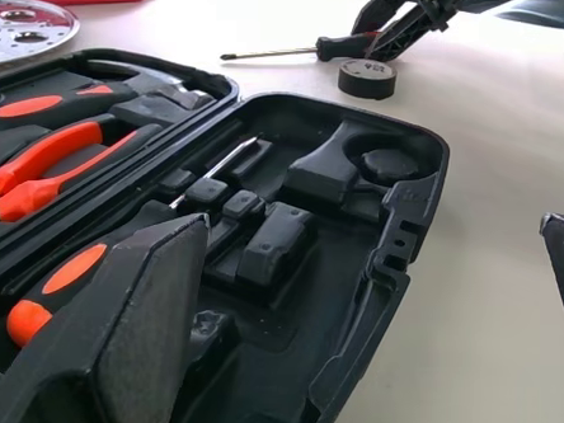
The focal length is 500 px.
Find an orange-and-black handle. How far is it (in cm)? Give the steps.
Position in the image: (59, 287)
Opposite edges: (9, 332), (159, 203)
Span in the image = sqrt((159 - 9)^2 + (332 - 203)^2) = 198 px
Real span ≈ 7.7 cm
Distance from the camera = focal length * real span / span in the image = 500 * 7.7 / 198 = 19.4 cm
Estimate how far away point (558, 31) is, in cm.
64.3
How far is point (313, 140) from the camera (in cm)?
32.0
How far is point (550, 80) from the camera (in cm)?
47.9
